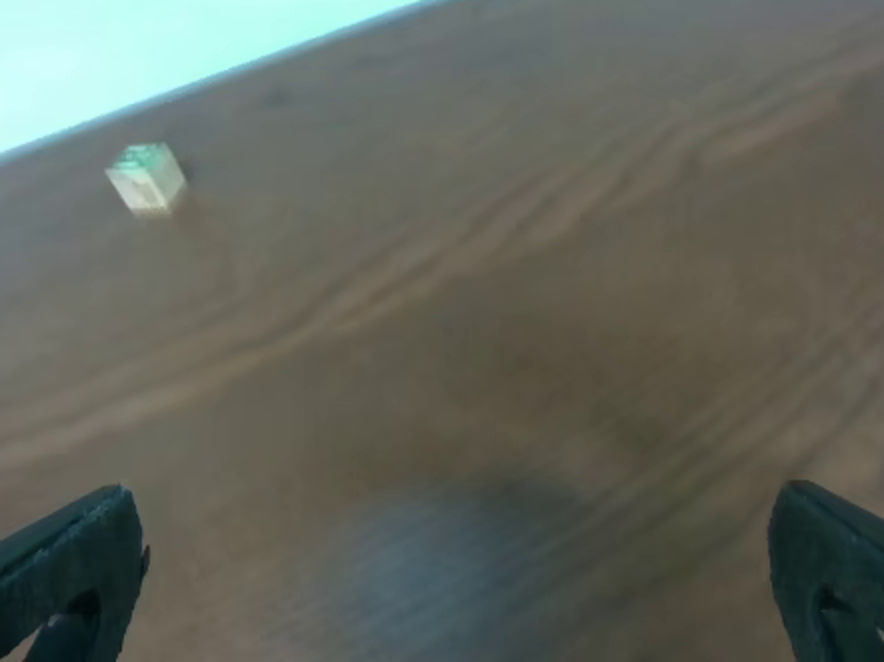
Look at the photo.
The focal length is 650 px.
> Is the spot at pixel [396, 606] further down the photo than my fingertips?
yes
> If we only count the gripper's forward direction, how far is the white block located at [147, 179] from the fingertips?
32.3 centimetres
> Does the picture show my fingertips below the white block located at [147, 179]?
yes
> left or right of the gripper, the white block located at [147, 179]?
left
